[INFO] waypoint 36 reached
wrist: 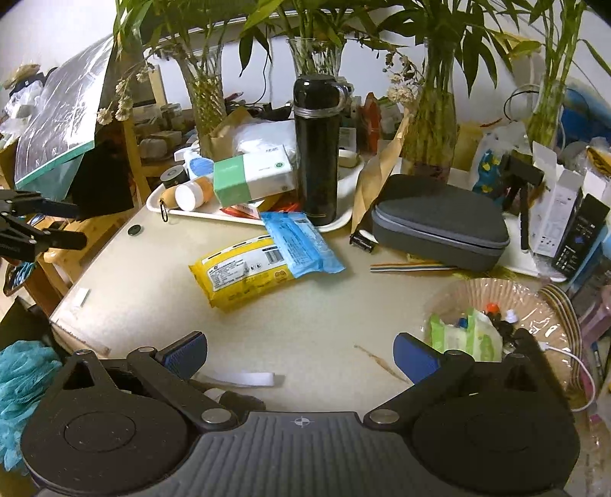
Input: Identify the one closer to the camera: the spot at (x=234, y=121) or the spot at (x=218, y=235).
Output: the spot at (x=218, y=235)
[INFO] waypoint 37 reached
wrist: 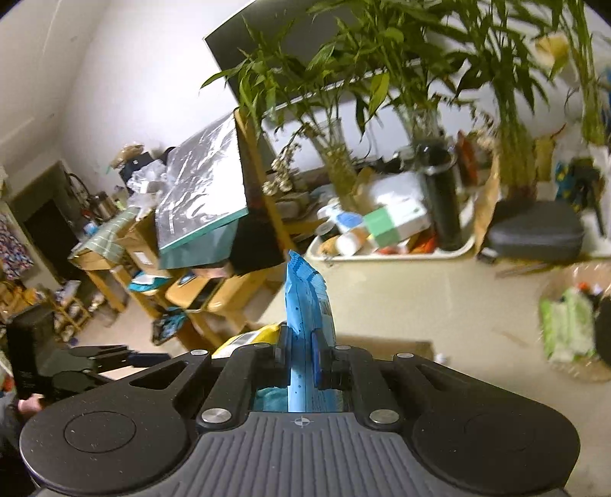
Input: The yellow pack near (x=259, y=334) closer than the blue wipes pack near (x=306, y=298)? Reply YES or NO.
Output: NO
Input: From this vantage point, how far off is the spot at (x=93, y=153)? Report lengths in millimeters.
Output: 2235 mm
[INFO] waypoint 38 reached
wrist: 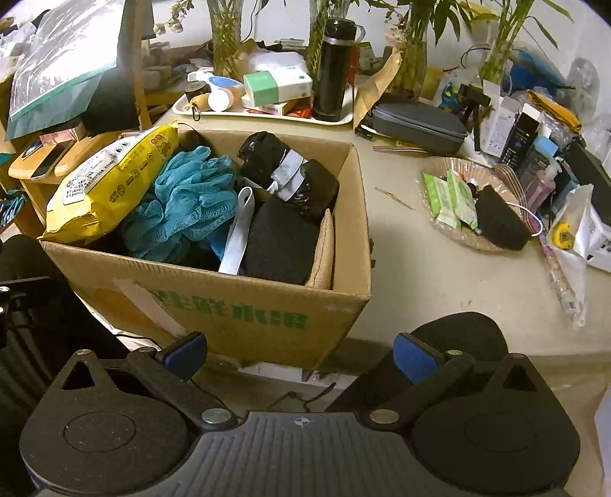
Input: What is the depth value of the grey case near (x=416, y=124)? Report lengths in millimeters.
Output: 484 mm
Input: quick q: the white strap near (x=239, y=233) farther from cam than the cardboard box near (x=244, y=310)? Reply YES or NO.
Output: YES
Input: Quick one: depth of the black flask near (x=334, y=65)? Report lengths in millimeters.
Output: 465 mm
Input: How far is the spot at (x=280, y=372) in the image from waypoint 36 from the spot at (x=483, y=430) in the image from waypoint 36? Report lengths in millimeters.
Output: 286 mm
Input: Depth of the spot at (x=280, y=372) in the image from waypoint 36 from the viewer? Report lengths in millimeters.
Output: 312 mm
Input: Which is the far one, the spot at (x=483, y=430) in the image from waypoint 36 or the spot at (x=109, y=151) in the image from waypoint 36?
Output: the spot at (x=109, y=151) in the image from waypoint 36
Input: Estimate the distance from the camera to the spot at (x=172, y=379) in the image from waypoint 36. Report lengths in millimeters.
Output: 70 mm
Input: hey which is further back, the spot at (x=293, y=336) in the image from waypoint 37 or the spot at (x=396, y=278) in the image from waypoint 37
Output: the spot at (x=396, y=278) in the image from waypoint 37
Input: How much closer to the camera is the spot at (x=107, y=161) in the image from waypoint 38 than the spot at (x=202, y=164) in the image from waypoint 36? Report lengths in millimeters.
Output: 399 mm
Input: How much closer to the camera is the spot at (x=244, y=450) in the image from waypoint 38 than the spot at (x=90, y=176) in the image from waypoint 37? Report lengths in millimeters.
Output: 2479 mm
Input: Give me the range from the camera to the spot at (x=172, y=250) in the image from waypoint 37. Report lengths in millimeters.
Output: 1022 mm
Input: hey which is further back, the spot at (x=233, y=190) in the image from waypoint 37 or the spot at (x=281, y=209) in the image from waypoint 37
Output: the spot at (x=281, y=209) in the image from waypoint 37
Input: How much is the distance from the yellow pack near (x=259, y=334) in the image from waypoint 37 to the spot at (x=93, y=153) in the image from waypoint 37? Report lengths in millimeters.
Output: 3115 mm
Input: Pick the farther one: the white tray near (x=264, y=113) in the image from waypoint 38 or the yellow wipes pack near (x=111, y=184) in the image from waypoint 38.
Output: the white tray
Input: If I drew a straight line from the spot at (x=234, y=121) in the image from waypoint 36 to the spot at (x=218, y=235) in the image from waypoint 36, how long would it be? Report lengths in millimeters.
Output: 299 mm
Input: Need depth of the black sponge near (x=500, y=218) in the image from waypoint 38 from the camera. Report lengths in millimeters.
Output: 390 mm
